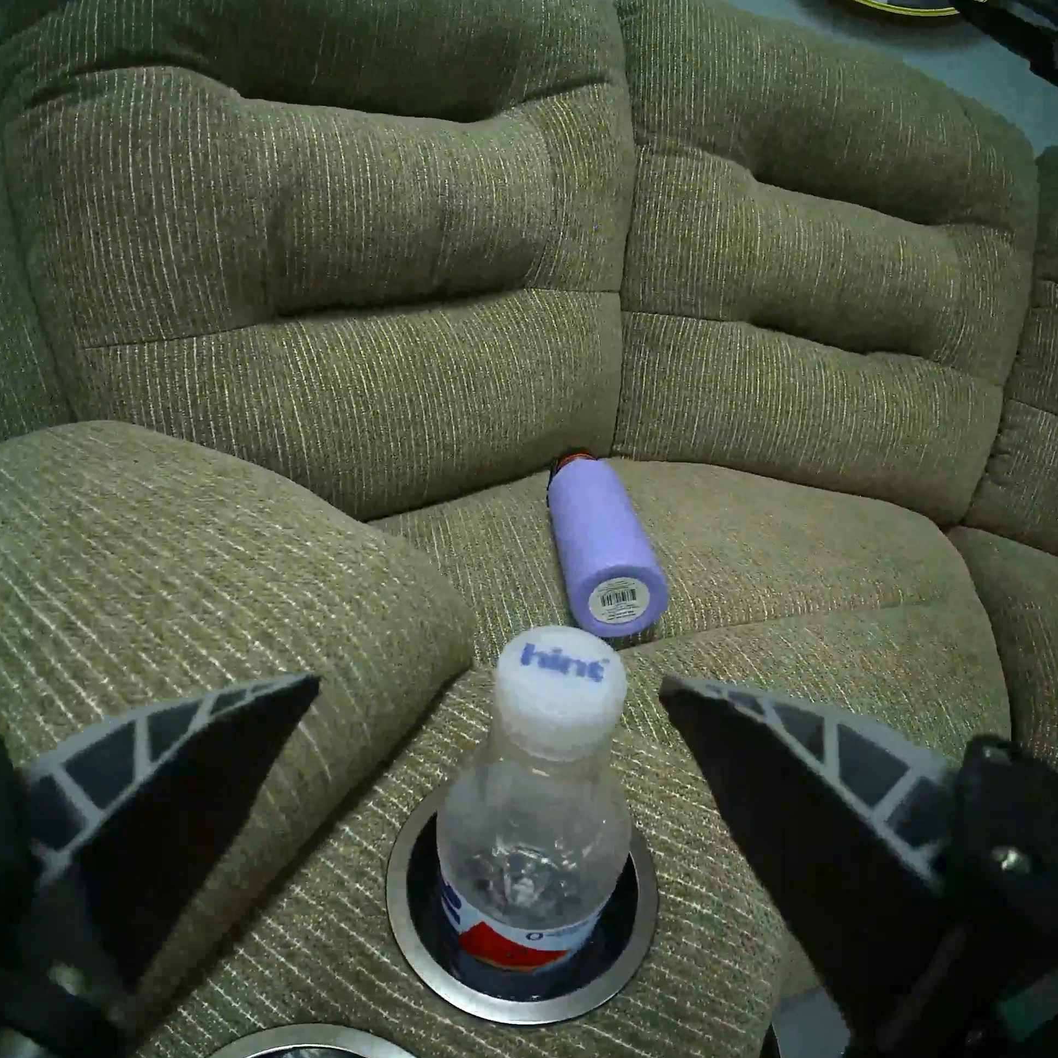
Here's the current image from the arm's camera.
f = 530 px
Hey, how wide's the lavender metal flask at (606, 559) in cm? 7.0
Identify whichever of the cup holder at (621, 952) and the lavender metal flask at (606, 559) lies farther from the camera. lavender metal flask
